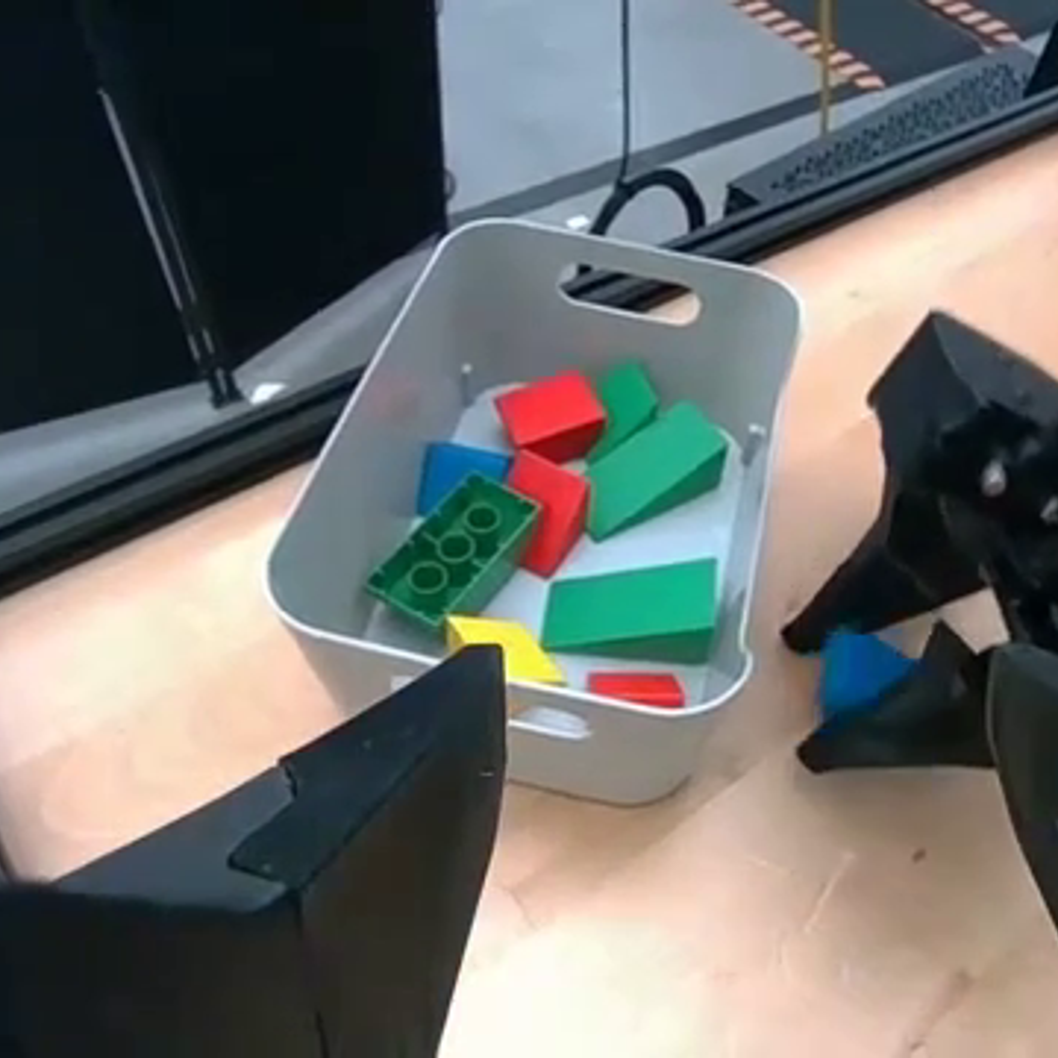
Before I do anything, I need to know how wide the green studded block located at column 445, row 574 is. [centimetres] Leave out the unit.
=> 3.9
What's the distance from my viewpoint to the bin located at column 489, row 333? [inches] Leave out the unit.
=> 15.7
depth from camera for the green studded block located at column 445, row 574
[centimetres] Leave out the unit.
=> 34.1
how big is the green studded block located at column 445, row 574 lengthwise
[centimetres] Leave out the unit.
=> 6.4
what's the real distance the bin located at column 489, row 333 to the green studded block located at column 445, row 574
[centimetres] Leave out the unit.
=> 11.4
